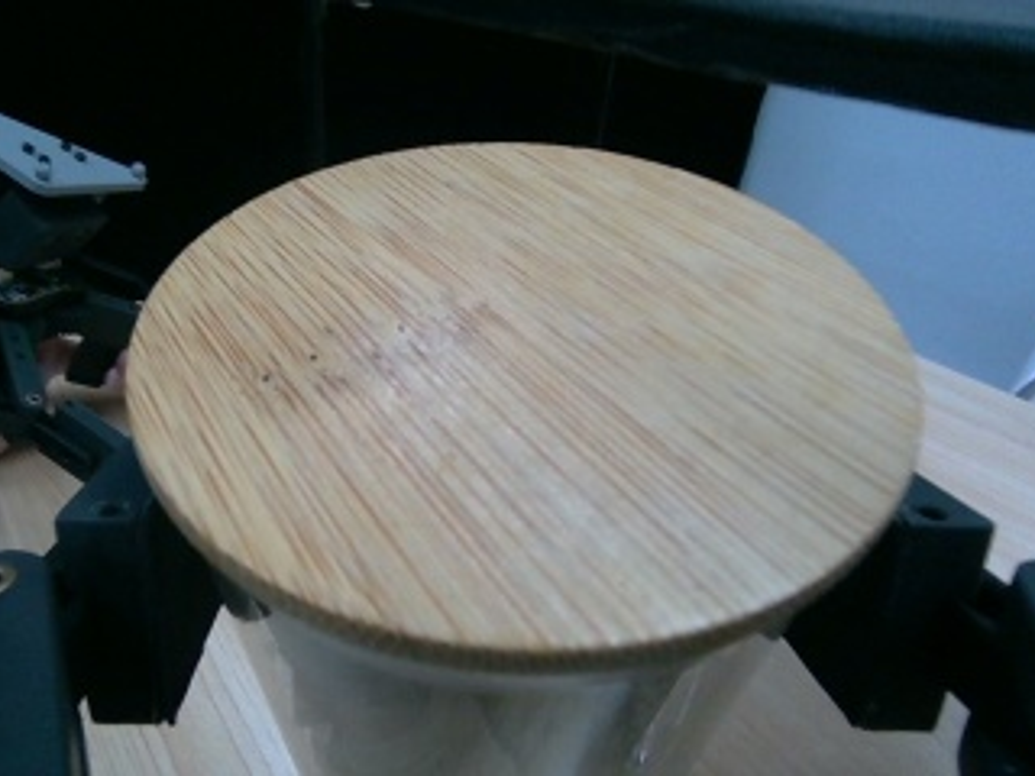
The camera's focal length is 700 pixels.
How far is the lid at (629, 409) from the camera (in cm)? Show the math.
True size ≈ 7.3 cm
Endpoints: (134, 409), (920, 409)
Size in pixels = 920 − 134 = 786 px
Distance from the camera = focal length × true size / size in pixels = 700 × 7.3 / 786 = 6.5 cm
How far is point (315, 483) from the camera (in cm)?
5.9
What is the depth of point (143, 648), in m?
0.073
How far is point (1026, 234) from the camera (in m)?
1.389
